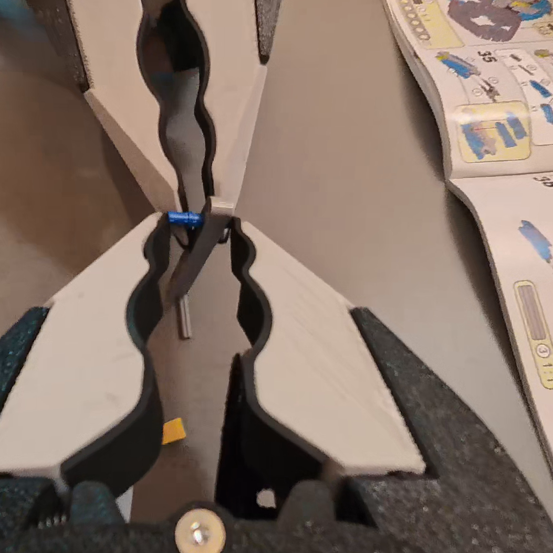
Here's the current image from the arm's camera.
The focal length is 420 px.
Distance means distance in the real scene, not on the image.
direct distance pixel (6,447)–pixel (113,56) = 0.13 m
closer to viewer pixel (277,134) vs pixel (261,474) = pixel (261,474)
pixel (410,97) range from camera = 0.27 m
